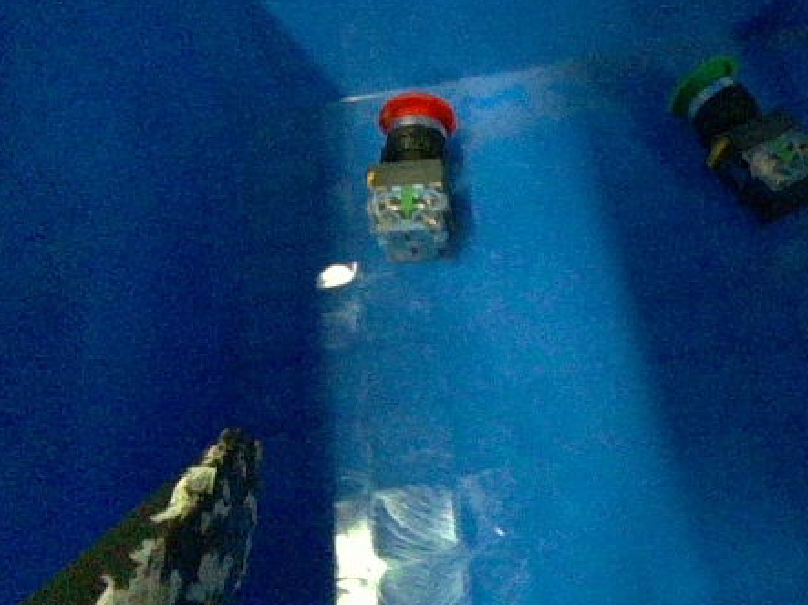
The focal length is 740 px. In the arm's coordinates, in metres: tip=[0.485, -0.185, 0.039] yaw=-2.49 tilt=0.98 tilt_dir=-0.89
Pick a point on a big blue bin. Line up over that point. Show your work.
Big blue bin: at (504, 452)
Where the gripper would land: (564, 561)
Offset right in the image ≈ -0.021 m
Offset up in the image ≈ 0.041 m
Image right, in the arm's axes = (cos(yaw), sin(yaw)) = (cos(-2.49), sin(-2.49)) = (-0.795, -0.606)
Image up, in the arm's axes = (-sin(yaw), cos(yaw)) = (0.606, -0.795)
Move = offset right * image right + offset up * image up = -0.021 * (-0.795, -0.606) + 0.041 * (0.606, -0.795) = (0.042, -0.020) m
New position = tip + move = (0.485, -0.185) + (0.042, -0.020) = (0.527, -0.205) m
Length of the move = sqrt(0.042^2 + (-0.020)^2) = 0.047 m
Lined up before the move (within 0.02 m)? 0.047 >= 0.02, so no
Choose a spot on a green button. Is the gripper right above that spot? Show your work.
Green button: at (750, 137)
Where the gripper would land: (564, 561)
Offset right in the image ≈ 0.095 m
Offset up in the image ≈ 0.179 m
Image right, in the arm's axes = (cos(yaw), sin(yaw)) = (cos(-2.49), sin(-2.49)) = (-0.795, -0.606)
Image up, in the arm's axes = (-sin(yaw), cos(yaw)) = (0.606, -0.795)
Move = offset right * image right + offset up * image up = 0.095 * (-0.795, -0.606) + 0.179 * (0.606, -0.795) = (0.033, -0.200) m
New position = tip + move = (0.485, -0.185) + (0.033, -0.200) = (0.518, -0.385) m
Length of the move = sqrt(0.033^2 + (-0.200)^2) = 0.203 m
Lined up (within 0.02 m)? 0.203 >= 0.02, so no
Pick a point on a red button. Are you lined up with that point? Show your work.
Red button: at (414, 175)
Where the gripper would land: (564, 561)
Offset right in the image ≈ -0.057 m
Offset up in the image ≈ 0.161 m
Image right, in the arm's axes = (cos(yaw), sin(yaw)) = (cos(-2.49), sin(-2.49)) = (-0.795, -0.606)
Image up, in the arm's axes = (-sin(yaw), cos(yaw)) = (0.606, -0.795)
Move = offset right * image right + offset up * image up = -0.057 * (-0.795, -0.606) + 0.161 * (0.606, -0.795) = (0.143, -0.093) m
New position = tip + move = (0.485, -0.185) + (0.143, -0.093) = (0.628, -0.278) m
Length of the move = sqrt(0.143^2 + (-0.093)^2) = 0.171 m
Lined up (within 0.02 m)? 0.171 >= 0.02, so no
